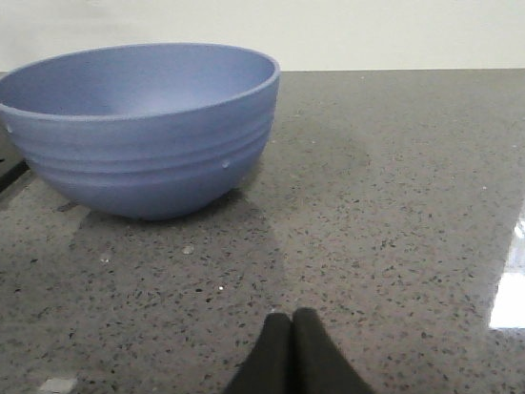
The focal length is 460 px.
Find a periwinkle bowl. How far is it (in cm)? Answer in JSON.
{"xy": [138, 129], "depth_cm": 19.5}
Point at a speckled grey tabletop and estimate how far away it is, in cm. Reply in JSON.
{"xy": [404, 210], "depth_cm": 27.2}
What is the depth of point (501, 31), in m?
0.52
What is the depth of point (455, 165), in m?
0.32
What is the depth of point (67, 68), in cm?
28.6
